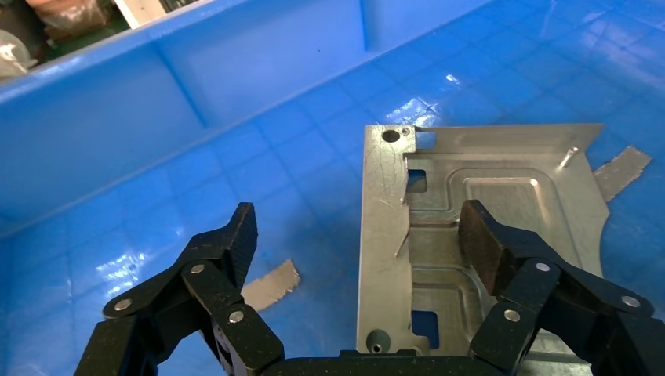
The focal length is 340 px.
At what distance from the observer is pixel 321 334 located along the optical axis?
0.177 m

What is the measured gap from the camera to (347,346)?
17.2cm
